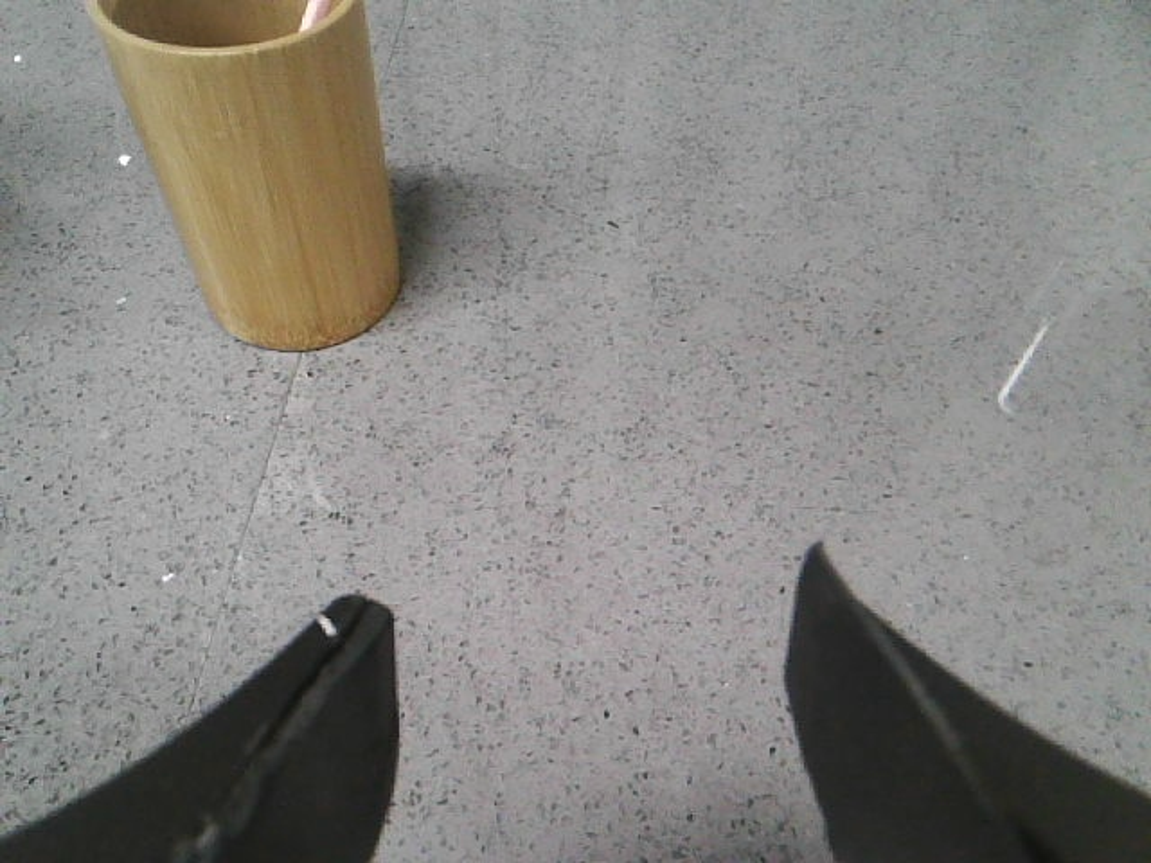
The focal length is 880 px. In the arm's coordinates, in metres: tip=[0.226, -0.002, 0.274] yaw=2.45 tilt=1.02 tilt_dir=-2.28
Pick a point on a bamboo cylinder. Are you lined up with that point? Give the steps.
Bamboo cylinder: at (254, 112)
Where the gripper would land if lowered vertically: below the image
Gap right in the image ≈ -0.095 m
Gap up in the image ≈ 0.190 m
Image right, in the arm's axes = (cos(yaw), sin(yaw)) = (cos(2.45), sin(2.45)) = (-0.770, 0.638)
Image up, in the arm's axes = (-sin(yaw), cos(yaw)) = (-0.638, -0.770)
Move = gap right * image right + gap up * image up = -0.095 * (-0.770, 0.638) + 0.190 * (-0.638, -0.770) = (-0.048, -0.207) m
Goal = tip + move = (0.226, -0.002) + (-0.048, -0.207) = (0.178, -0.209) m
Length of the move = sqrt((-0.048)^2 + (-0.207)^2) = 0.212 m
Lined up (within 0.02 m)? 0.212 >= 0.02, so no
